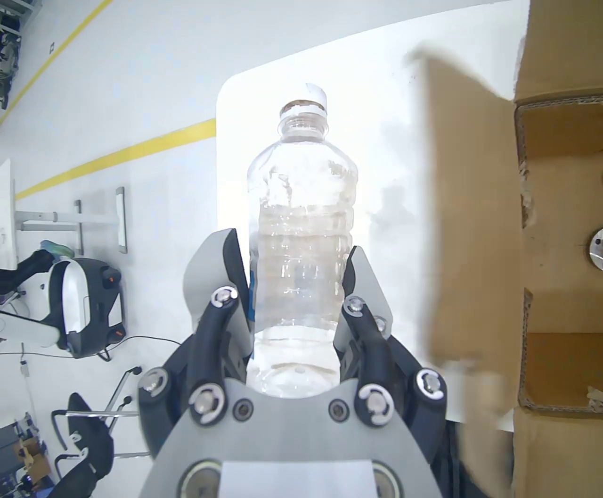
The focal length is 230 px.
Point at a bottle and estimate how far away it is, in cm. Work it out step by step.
Location: (302, 182)
Opposite edges: (249, 240), (351, 240)
Apparent size = 351 − 249 = 102 px
Actual size ≈ 5.3 cm
Depth = focal length × actual size ÷ apparent size = 230 × 5.3 ÷ 102 = 12.0 cm
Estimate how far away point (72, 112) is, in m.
1.840
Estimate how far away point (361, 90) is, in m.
0.340
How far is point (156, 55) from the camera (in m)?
1.371
